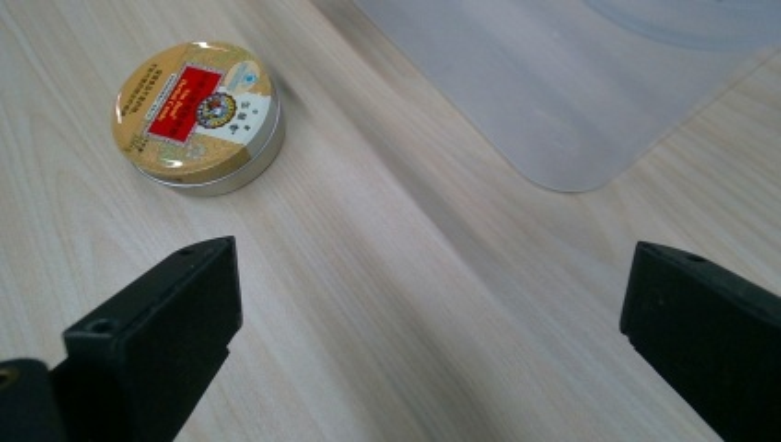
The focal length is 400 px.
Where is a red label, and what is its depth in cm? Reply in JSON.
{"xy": [172, 126], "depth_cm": 16.9}
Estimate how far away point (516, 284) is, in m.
0.164
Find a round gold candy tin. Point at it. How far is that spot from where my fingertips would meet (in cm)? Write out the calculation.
Where the fingertips would meet: at (421, 244), depth ≈ 11.2 cm
Round gold candy tin: at (199, 124), depth ≈ 16.9 cm
Ahead = object depth - fingertip depth = 16.9 - 11.2 = 5.7 cm
Right of the fingertips ≈ -8.9 cm
Down from the fingertips ≈ -4.7 cm
Straight-line distance = √(ahead² + right² + down²) = √(5.7² + (-8.9)² + (-4.7)²) = 11.6 cm
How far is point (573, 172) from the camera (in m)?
0.181
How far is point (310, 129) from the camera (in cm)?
19.3
